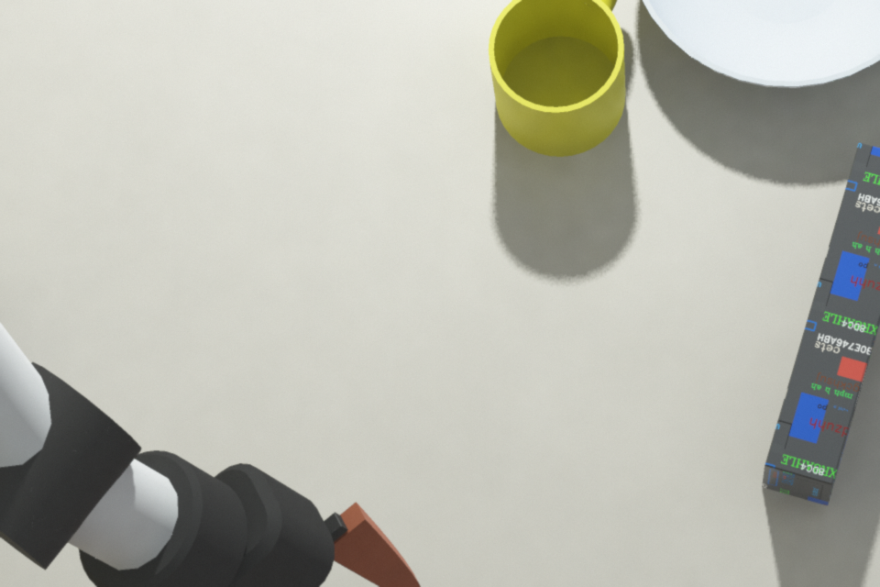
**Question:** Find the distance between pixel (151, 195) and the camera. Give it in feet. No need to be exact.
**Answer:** 6 feet or so.

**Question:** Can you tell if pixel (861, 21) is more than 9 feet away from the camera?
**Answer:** No.

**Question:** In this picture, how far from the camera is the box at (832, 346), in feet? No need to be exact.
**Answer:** I'd say 6 feet.

